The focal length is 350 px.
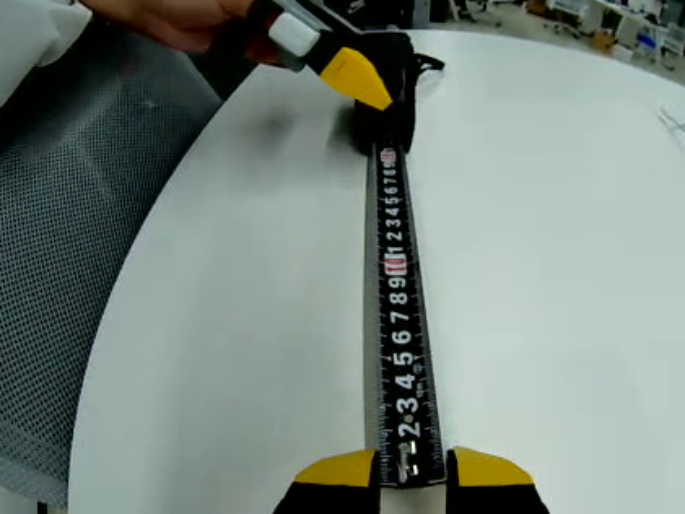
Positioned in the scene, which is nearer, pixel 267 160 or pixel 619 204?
pixel 619 204

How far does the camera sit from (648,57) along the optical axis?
2.306 m

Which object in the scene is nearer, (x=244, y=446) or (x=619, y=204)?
(x=244, y=446)

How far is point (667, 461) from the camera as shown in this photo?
87mm

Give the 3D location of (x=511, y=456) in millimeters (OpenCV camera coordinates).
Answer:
(67, 84, 114)

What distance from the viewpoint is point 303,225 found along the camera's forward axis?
21.1 centimetres

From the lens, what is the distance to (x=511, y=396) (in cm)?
13.0

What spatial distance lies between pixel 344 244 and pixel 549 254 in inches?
4.68

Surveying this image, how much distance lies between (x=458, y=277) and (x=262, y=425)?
0.400ft

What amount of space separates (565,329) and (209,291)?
0.195m

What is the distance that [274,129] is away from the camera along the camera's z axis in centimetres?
31.0

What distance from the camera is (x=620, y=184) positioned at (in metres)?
0.202

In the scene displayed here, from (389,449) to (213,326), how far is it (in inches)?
4.49

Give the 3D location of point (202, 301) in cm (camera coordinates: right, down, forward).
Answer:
(-8.1, 2.4, 18.6)

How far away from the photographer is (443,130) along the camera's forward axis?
259 millimetres

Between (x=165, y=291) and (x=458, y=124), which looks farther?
(x=458, y=124)

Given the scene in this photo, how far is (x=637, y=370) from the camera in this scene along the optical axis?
0.121 metres
